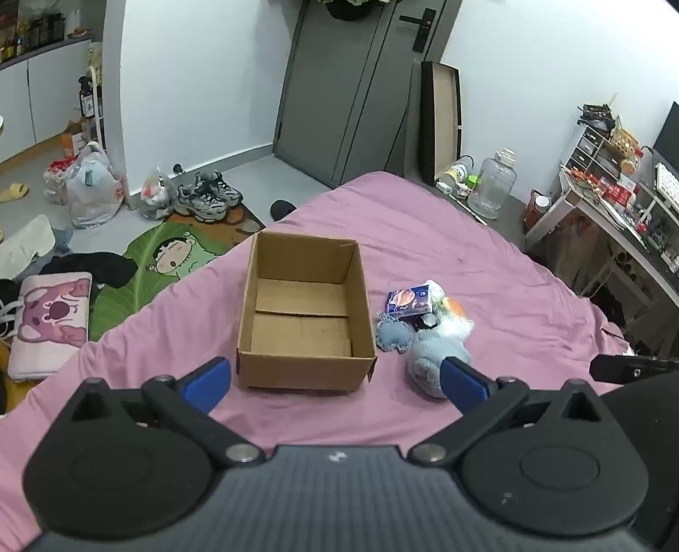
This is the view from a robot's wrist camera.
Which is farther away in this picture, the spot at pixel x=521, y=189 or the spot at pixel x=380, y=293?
spot at pixel x=521, y=189
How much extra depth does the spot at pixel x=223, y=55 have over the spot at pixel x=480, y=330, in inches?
22.3
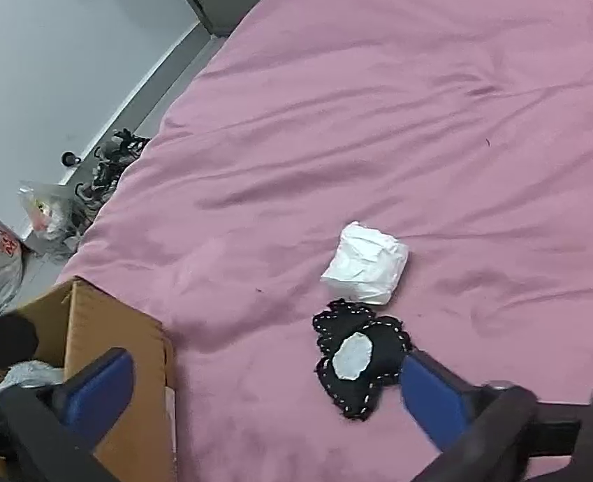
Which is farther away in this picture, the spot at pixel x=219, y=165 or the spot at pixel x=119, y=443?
spot at pixel x=219, y=165
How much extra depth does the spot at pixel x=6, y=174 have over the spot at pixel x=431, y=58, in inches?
32.9
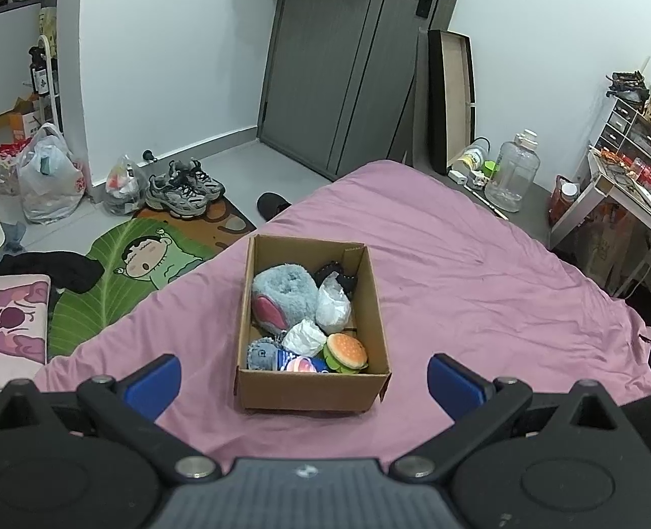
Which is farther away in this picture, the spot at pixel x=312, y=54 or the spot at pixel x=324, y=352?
spot at pixel x=312, y=54
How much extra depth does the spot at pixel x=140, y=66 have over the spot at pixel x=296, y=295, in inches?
25.2
